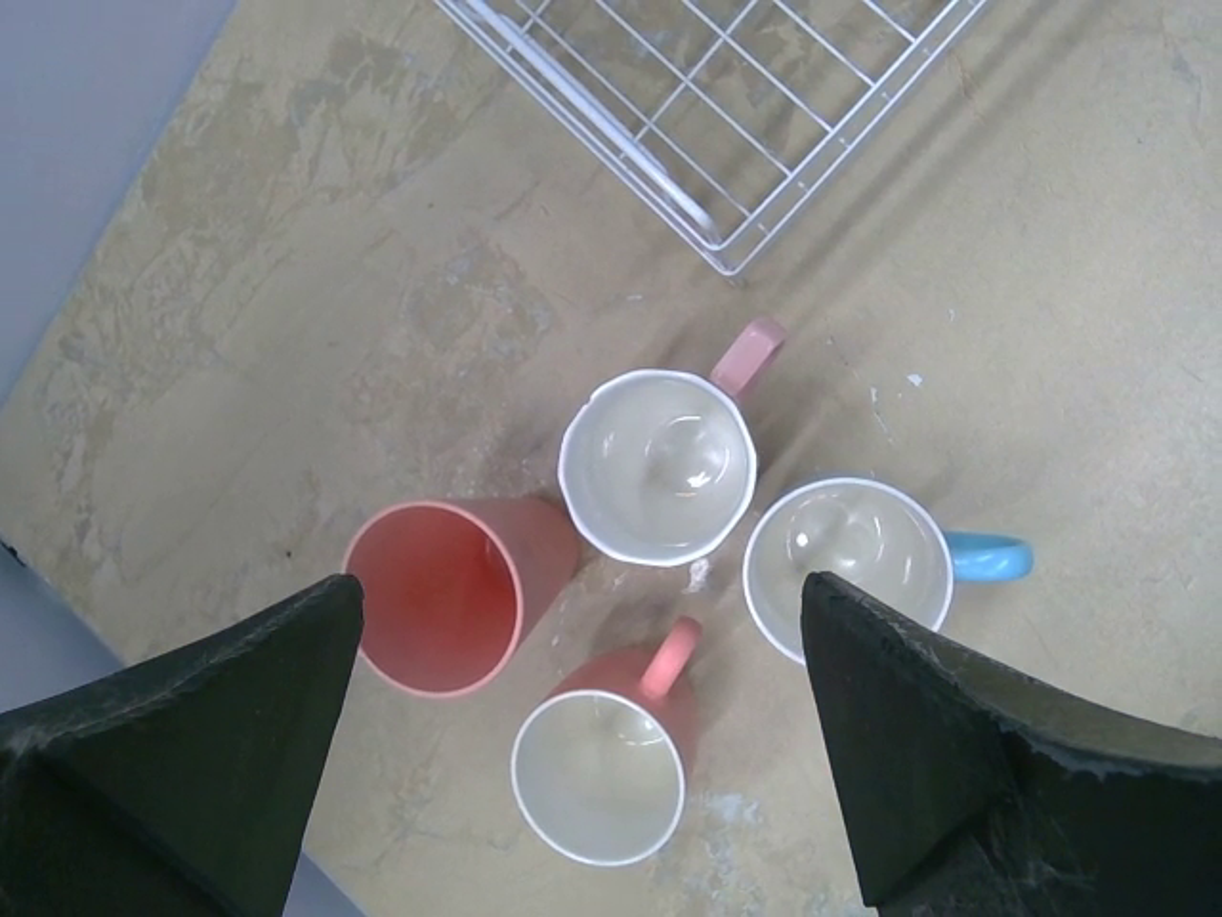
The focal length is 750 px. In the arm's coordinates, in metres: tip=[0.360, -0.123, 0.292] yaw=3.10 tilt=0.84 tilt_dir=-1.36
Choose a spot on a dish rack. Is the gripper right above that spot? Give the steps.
Dish rack: at (722, 106)
Where the gripper would land: (731, 496)
Error right in the picture ~ -0.006 m
Error up in the picture ~ 0.213 m
Picture right, in the arm's axes = (cos(yaw), sin(yaw)) = (cos(3.10), sin(3.10)) = (-0.999, 0.042)
Picture up, in the arm's axes = (-sin(yaw), cos(yaw)) = (-0.042, -0.999)
Move = error right * picture right + error up * picture up = -0.006 * (-0.999, 0.042) + 0.213 * (-0.042, -0.999) = (-0.003, -0.213) m
New position = tip + move = (0.360, -0.123) + (-0.003, -0.213) = (0.357, -0.336) m
Distance to move = sqrt((-0.003)**2 + (-0.213)**2) = 0.213 m
Lined up (within 0.02 m)? 0.213 >= 0.02, so no
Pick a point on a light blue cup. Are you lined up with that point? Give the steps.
Light blue cup: at (860, 530)
Where the gripper would land: (731, 496)
Error right in the picture ~ 0.069 m
Error up in the picture ~ -0.016 m
Picture right, in the arm's axes = (cos(yaw), sin(yaw)) = (cos(3.10), sin(3.10)) = (-0.999, 0.042)
Picture up, in the arm's axes = (-sin(yaw), cos(yaw)) = (-0.042, -0.999)
Move = error right * picture right + error up * picture up = 0.069 * (-0.999, 0.042) + (-0.016) * (-0.042, -0.999) = (-0.068, 0.019) m
New position = tip + move = (0.360, -0.123) + (-0.068, 0.019) = (0.292, -0.104) m
Distance to move = sqrt((-0.068)**2 + 0.019**2) = 0.071 m
Lined up (within 0.02 m)? 0.071 >= 0.02, so no
